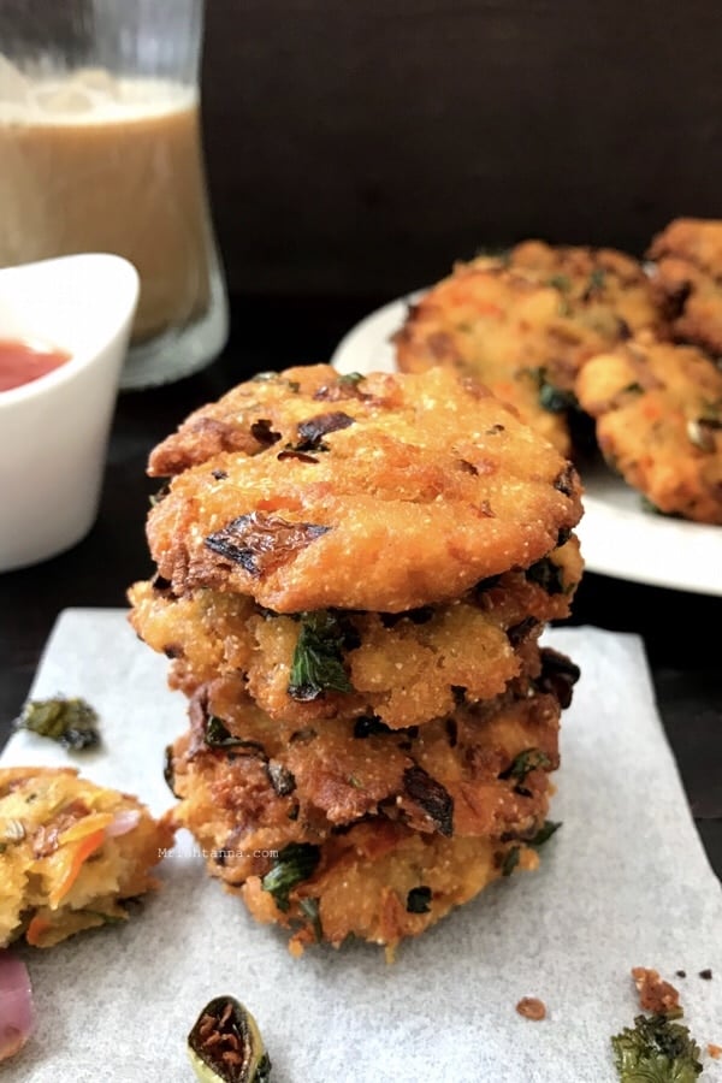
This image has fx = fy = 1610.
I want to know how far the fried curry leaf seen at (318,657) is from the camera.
23cm
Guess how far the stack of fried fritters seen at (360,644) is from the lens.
24cm
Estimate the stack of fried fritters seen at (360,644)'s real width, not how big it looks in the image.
6cm
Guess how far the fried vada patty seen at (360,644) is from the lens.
24cm
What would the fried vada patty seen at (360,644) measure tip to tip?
6cm
